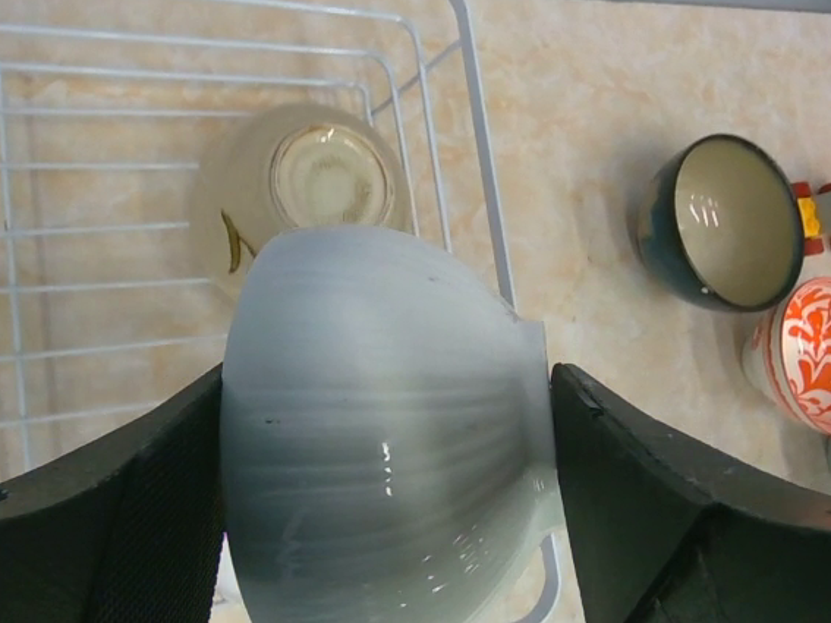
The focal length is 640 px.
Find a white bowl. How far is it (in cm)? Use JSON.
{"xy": [383, 431], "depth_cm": 12.0}
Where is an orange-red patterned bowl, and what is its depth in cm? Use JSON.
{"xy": [825, 355], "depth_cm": 50.0}
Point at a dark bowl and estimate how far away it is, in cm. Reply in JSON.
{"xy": [721, 223], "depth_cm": 47.2}
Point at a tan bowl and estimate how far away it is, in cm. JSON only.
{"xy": [317, 172], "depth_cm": 29.1}
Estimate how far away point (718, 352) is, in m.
0.490
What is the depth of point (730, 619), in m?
0.069
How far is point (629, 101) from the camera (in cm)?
49.5
